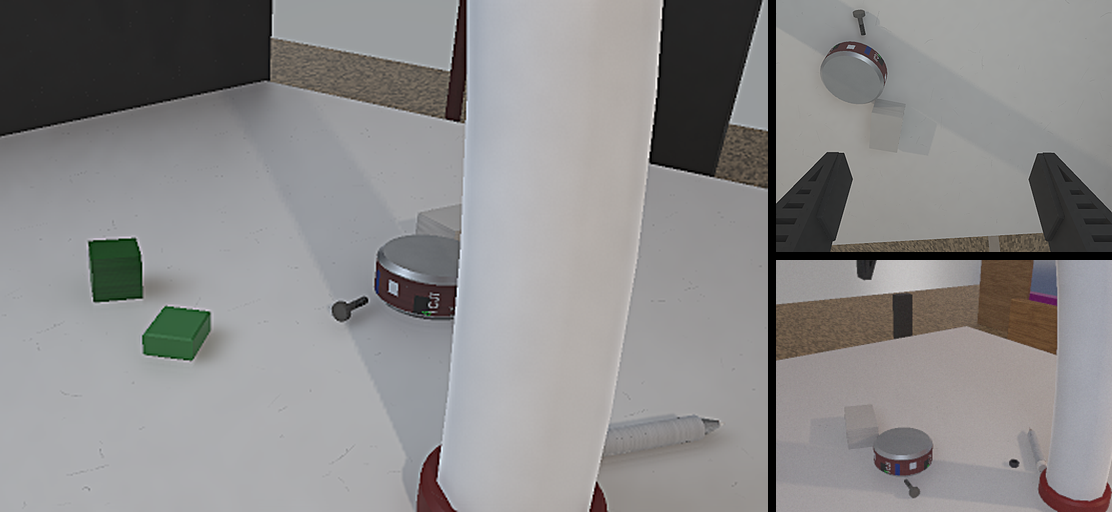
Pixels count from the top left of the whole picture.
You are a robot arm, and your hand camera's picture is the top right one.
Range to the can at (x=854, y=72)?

That's 37.4cm.

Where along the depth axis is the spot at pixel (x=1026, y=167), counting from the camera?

Roughly 55.5cm.

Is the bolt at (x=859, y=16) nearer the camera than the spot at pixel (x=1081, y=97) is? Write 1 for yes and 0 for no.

1

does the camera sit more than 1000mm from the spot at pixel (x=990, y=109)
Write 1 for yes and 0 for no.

0

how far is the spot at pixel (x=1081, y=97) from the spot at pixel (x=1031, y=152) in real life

Estimated: 13.7cm.

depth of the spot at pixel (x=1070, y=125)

Roughly 47.7cm from the viewpoint.

